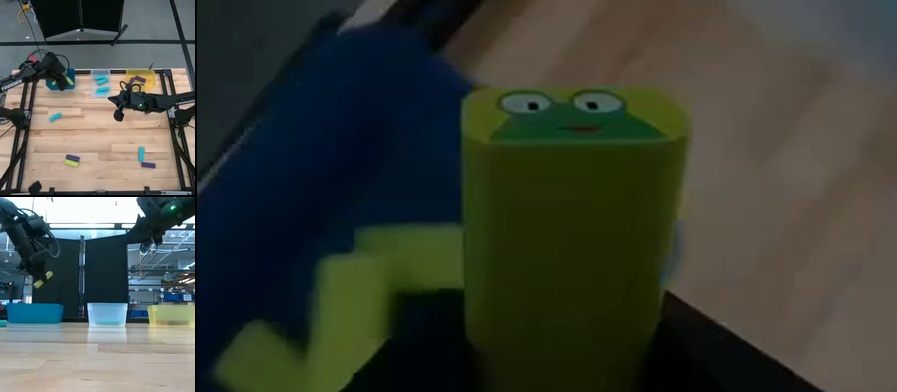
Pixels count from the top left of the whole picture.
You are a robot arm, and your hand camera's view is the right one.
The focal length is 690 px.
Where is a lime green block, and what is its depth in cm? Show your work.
Pixel: (569, 280)
Edge pixels: (465, 326), (656, 326)
Span in the image = 656 - 465 = 191 px
Real span: about 2.4 cm
Depth = focal length * real span / span in the image = 690 * 2.4 / 191 = 8.7 cm
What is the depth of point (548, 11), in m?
0.292
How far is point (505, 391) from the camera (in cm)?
9.1
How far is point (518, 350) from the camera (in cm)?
8.8
